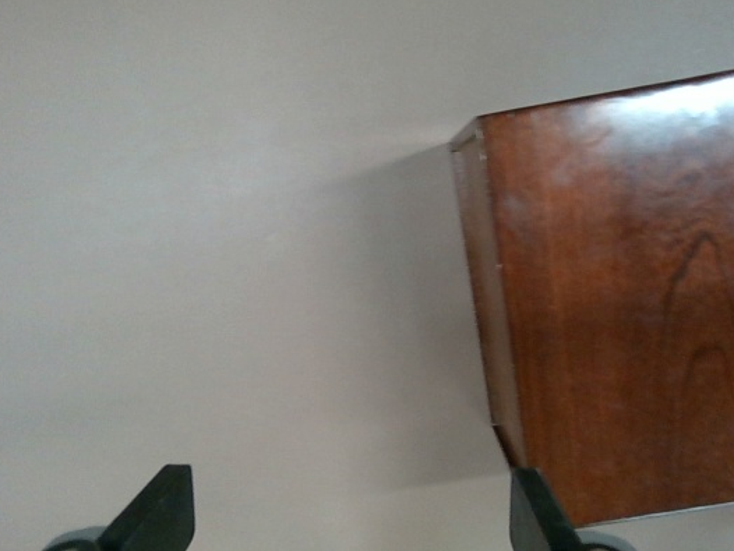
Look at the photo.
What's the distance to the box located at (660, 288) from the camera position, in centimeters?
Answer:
40.6
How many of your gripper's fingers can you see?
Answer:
I can see two gripper fingers.
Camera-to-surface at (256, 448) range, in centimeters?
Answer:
67.1
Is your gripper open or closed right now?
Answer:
My gripper is open.
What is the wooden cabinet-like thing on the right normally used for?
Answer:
It looks like a cabinet, which is normally used for storing things.
